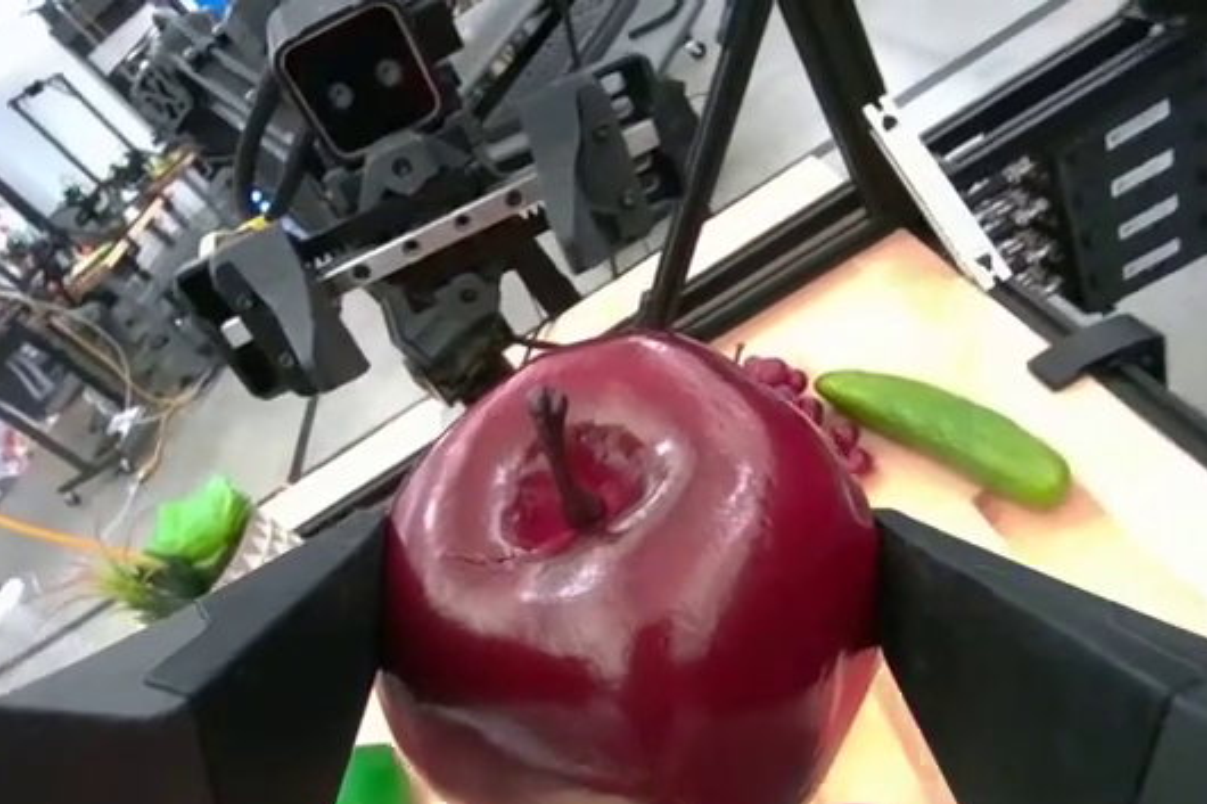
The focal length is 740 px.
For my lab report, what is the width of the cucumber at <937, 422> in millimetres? 36 millimeters
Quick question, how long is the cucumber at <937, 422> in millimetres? 145 millimeters
